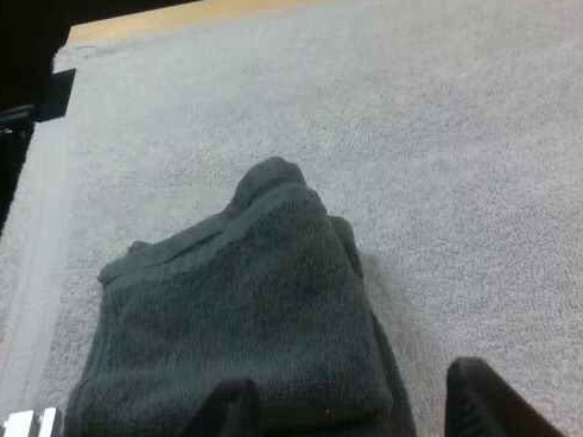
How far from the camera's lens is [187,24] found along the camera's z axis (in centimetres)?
63.9

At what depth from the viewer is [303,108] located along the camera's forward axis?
0.538 m

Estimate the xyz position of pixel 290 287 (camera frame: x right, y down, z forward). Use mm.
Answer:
(-1, 35, 367)

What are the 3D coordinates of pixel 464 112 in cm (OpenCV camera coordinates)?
(12.0, -7.4, 50.3)

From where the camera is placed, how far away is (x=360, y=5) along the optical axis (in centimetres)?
60.7

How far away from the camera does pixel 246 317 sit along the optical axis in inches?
14.62

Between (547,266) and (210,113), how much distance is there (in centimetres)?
27.4

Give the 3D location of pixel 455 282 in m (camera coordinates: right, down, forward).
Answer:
(0.094, 0.037, 0.413)

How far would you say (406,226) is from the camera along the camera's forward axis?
447mm

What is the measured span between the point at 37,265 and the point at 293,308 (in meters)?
0.209

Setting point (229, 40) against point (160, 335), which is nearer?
point (160, 335)

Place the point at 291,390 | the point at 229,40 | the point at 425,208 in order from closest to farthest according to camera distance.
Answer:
the point at 291,390, the point at 425,208, the point at 229,40

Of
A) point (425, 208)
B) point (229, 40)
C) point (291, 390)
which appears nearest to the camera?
point (291, 390)

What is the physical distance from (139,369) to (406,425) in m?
0.138

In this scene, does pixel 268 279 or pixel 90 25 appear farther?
pixel 90 25

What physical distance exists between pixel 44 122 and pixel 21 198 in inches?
3.21

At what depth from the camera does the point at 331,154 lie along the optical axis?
0.501 m

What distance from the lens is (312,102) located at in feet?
1.771

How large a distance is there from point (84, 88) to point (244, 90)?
5.44 inches

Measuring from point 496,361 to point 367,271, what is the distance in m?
0.094

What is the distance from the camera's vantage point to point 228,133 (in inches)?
21.07

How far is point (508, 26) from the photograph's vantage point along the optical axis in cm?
55.2

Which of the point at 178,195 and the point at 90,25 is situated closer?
the point at 178,195
